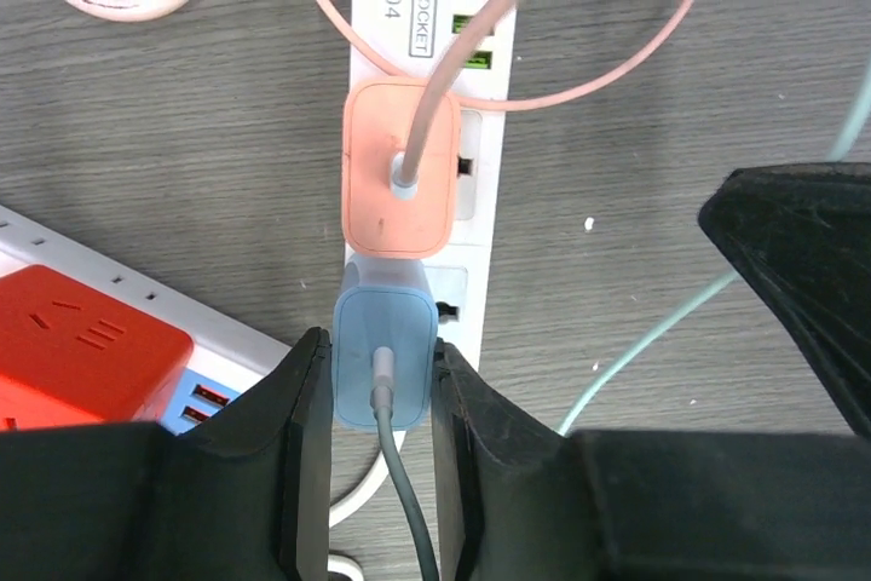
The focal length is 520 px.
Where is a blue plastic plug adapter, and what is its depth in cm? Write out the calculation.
Location: (385, 309)
Edge pixels: (332, 339), (433, 350)
Apparent size = √((433 - 332)² + (350 - 339)²) = 102 px
Actual size ≈ 2.6 cm
Depth = focal length × actual size / apparent size = 520 × 2.6 / 102 = 13.3 cm
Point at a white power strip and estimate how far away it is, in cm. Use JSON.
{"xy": [407, 27], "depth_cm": 15.4}
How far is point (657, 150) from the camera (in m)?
0.196
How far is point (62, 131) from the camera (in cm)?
18.7
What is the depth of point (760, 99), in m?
0.192
